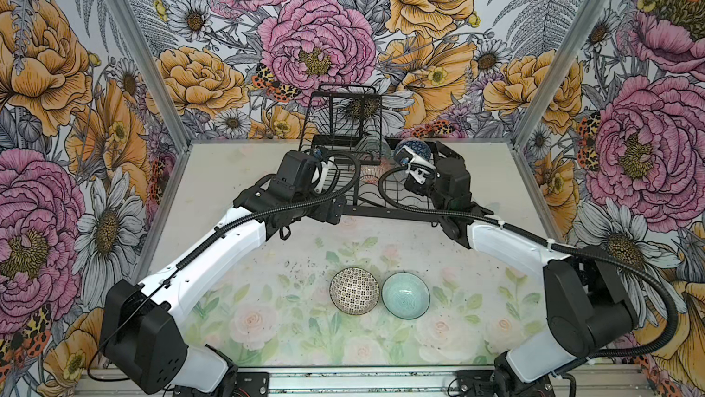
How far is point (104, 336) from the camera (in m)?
0.446
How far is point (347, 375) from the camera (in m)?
0.790
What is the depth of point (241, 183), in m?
1.124
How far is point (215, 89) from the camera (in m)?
1.121
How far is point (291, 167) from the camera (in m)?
0.612
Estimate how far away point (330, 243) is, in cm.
98.5
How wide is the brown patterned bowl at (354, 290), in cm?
11.8
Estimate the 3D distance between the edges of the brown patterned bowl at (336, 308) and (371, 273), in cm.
12.0
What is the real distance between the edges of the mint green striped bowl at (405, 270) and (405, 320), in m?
0.114
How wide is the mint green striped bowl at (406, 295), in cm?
11.7
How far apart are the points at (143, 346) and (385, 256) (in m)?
0.652
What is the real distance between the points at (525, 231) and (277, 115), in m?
0.867
